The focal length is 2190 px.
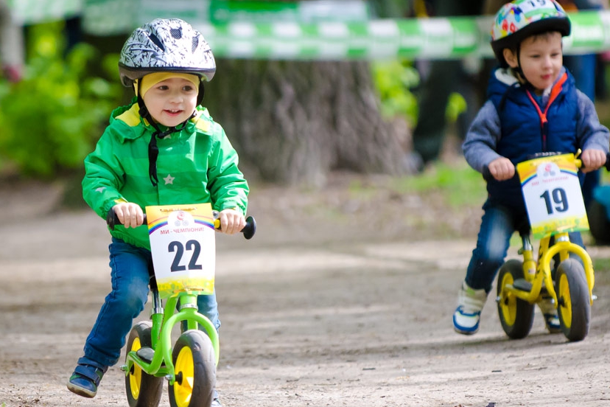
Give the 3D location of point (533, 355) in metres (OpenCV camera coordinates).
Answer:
(1.07, 0.71, 10.22)

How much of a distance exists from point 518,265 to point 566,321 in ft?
2.64

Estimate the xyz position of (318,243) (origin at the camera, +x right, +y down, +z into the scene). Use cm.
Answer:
(11, 33, 1798)

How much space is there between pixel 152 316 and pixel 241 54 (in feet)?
36.8

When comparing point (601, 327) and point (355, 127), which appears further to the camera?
point (355, 127)

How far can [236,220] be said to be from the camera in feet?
26.7

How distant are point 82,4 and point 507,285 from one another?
1665 cm

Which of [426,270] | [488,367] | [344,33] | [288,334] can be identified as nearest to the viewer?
[488,367]

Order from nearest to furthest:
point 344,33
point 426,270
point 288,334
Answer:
point 288,334 < point 426,270 < point 344,33

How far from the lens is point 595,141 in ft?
34.7

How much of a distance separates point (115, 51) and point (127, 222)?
63.8 ft

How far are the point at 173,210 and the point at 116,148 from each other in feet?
1.66

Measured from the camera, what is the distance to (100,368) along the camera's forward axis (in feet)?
28.0

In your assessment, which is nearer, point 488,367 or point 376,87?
point 488,367

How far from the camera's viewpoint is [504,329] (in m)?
11.2

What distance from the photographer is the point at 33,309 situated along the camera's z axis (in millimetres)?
13759

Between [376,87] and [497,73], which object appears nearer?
[497,73]

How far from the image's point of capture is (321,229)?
62.4 feet

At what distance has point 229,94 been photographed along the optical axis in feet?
70.5

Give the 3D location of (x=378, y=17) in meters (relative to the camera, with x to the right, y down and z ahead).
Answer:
(1.20, -3.05, 35.93)

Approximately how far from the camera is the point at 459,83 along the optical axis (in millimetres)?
30460

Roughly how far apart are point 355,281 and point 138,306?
22.0 feet

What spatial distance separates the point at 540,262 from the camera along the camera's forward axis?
416 inches
